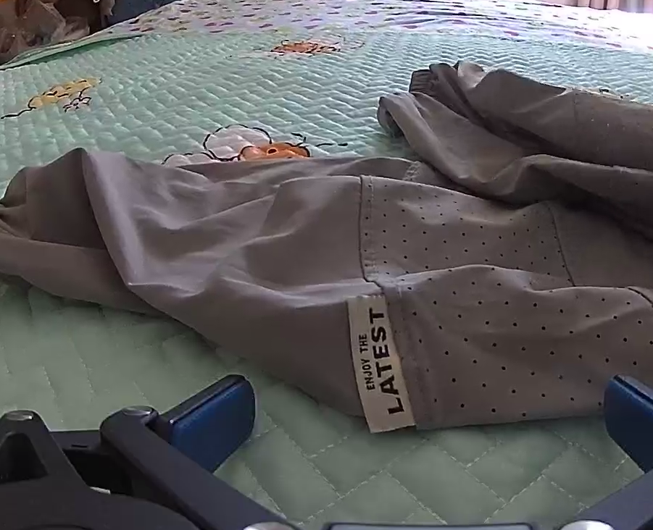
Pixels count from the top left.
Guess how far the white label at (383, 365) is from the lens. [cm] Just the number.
15.0
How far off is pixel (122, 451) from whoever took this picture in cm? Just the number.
8.4
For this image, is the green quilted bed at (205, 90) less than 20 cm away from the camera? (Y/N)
N
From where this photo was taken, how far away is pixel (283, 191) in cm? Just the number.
21.8
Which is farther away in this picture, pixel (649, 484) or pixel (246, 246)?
pixel (246, 246)
